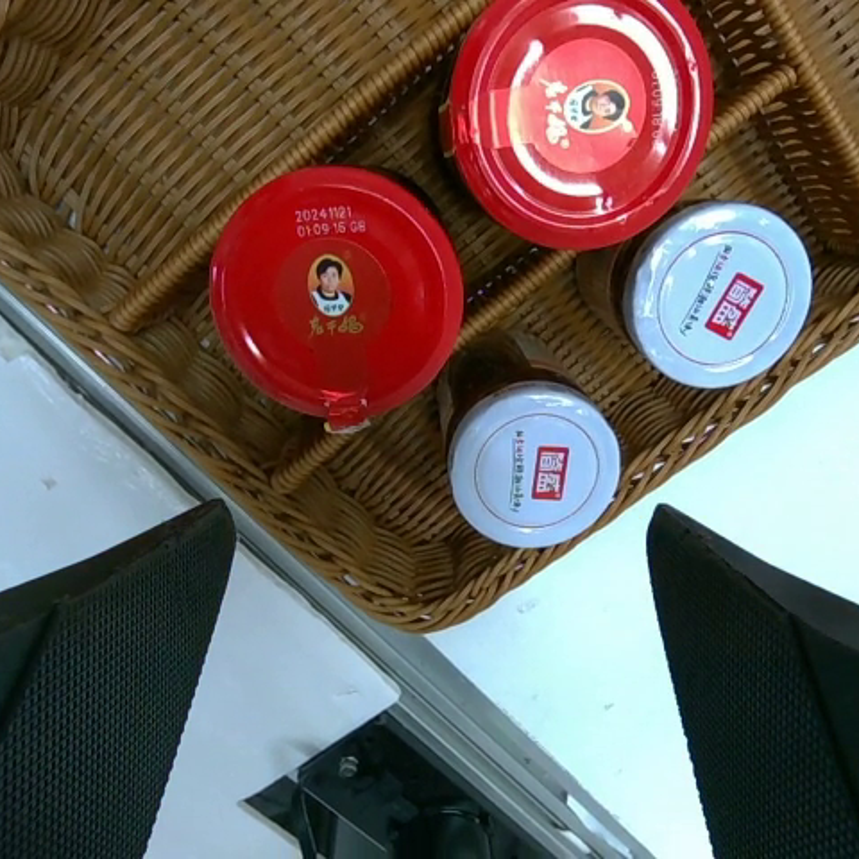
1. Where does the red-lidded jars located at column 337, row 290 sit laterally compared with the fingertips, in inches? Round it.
Maybe 1 in left.
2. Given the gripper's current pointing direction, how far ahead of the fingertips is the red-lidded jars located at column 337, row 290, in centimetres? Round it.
6 cm.
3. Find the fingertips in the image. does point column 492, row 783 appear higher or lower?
In the image, point column 492, row 783 appears lower than the fingertips.
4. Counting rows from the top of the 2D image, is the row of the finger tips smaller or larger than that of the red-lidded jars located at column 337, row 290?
The row number is larger for the finger tips.
